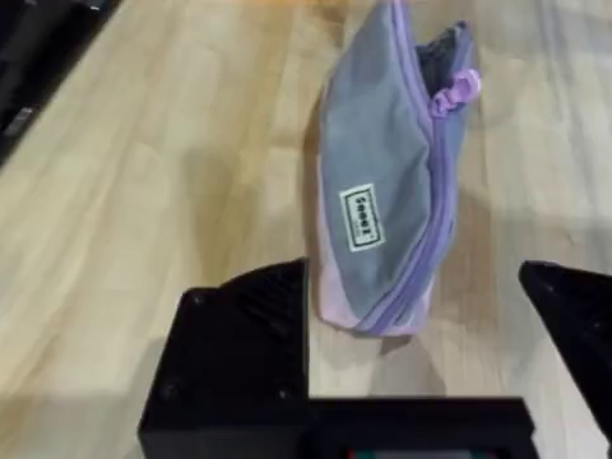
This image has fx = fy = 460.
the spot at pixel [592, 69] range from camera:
50cm
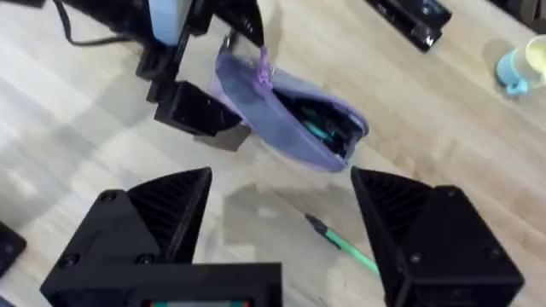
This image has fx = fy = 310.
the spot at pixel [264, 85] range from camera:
36cm
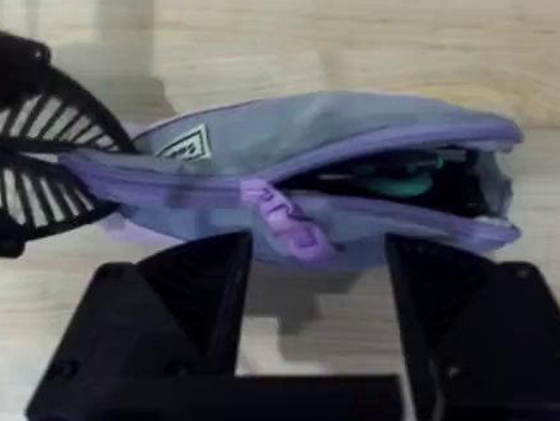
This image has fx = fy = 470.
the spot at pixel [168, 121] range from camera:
25cm
